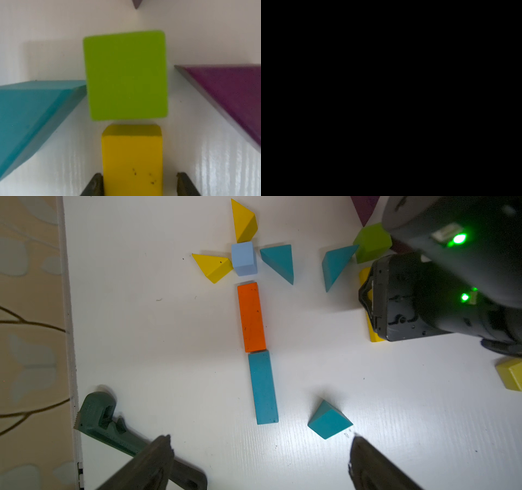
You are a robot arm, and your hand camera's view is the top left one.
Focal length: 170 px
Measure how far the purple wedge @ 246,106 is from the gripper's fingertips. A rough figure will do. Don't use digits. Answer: three inches
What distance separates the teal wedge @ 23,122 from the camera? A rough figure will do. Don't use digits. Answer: three inches
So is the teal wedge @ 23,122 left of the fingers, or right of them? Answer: left
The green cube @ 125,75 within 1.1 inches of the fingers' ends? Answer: no
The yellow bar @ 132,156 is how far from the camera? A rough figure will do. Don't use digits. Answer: three inches
